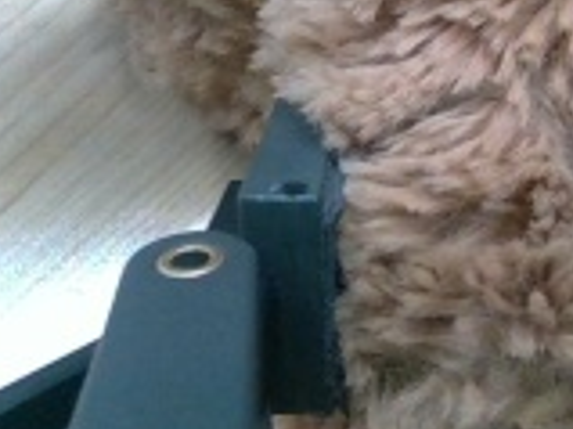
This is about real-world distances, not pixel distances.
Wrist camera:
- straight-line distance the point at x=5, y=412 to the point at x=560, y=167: 2 inches
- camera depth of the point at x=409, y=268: 3 inches
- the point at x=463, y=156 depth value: 3 inches
